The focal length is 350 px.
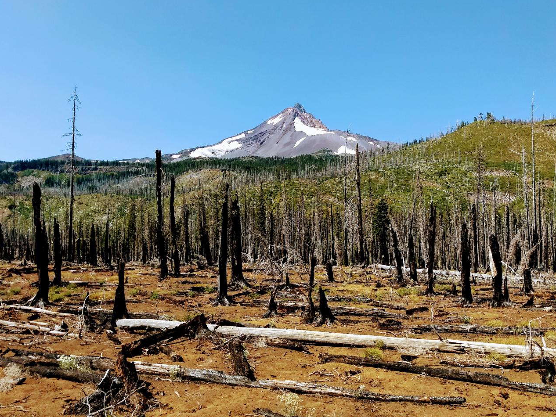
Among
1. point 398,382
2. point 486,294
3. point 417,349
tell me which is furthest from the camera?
point 486,294

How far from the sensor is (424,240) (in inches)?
1827

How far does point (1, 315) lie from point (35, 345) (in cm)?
436

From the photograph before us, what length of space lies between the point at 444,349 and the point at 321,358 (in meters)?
3.28

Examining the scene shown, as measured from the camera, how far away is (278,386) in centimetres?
711

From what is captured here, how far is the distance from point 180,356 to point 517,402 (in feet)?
24.7

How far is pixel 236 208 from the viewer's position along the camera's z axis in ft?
67.7

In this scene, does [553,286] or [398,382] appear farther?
[553,286]

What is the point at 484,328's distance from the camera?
36.8 ft

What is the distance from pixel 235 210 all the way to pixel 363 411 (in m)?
15.4

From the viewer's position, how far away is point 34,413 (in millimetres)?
6090

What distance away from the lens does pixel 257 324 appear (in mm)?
12638

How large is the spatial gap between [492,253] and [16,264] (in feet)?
206

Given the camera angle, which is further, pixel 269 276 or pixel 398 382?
pixel 269 276

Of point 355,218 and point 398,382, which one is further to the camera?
point 355,218

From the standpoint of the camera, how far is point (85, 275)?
30993mm

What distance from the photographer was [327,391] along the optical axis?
22.7 feet

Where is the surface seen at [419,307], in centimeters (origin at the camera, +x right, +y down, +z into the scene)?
(660, 461, 1610)

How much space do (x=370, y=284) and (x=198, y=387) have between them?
1988 cm

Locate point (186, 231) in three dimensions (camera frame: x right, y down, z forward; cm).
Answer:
(-1143, 299, 4412)

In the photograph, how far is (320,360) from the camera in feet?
29.6

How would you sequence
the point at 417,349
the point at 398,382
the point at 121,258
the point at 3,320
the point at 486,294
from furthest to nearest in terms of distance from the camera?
the point at 486,294 > the point at 121,258 > the point at 3,320 > the point at 417,349 > the point at 398,382

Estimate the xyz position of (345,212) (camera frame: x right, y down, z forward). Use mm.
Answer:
(5042, 342, 26018)
